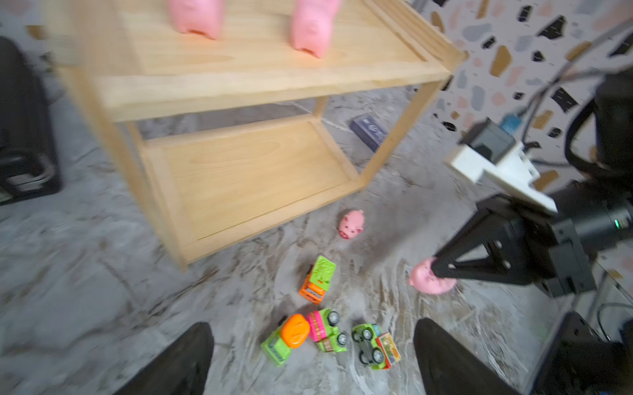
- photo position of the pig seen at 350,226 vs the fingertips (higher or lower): higher
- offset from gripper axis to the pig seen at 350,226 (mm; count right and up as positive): [57, -91]
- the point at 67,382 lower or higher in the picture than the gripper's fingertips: lower
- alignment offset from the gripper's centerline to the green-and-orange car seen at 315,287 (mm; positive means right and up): [3, -117]
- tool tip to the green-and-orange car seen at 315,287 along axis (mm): 137
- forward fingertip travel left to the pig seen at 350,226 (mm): 223
